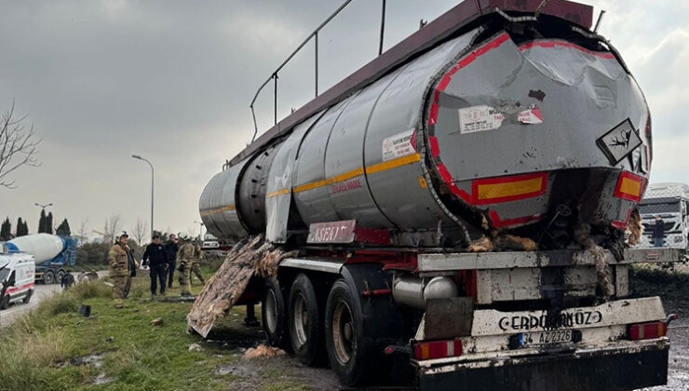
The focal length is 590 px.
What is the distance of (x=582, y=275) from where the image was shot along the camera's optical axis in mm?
5004

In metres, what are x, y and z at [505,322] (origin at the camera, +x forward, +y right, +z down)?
(4.56, 1.24, 0.98)

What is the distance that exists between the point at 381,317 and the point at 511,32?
277cm

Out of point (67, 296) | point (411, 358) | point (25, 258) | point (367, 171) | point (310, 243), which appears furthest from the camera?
point (25, 258)

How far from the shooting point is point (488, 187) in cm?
471

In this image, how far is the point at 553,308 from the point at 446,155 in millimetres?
1503

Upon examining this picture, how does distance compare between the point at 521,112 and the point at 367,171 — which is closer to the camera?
the point at 521,112

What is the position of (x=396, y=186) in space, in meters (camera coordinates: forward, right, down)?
(5.25, 0.46, -0.08)

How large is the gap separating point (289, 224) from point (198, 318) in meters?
2.07

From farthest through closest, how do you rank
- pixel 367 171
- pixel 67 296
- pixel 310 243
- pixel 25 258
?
pixel 25 258 > pixel 67 296 > pixel 310 243 > pixel 367 171

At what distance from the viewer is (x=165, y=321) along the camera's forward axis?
11.0 metres

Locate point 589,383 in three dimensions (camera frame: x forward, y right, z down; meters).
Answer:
(4.74, 1.97, 1.51)

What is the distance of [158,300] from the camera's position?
15.2 m

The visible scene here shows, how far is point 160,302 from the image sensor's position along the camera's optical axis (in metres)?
14.7

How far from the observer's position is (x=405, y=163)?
16.4 ft

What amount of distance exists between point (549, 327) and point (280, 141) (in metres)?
6.70

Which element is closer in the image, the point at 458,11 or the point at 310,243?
the point at 458,11

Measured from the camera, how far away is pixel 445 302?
4.44 m

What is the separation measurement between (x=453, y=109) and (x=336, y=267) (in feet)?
7.18

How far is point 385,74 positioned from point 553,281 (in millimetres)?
2973

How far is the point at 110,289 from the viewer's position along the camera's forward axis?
16.5m

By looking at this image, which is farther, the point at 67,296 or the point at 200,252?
the point at 200,252

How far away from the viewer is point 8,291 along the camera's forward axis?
1581 cm
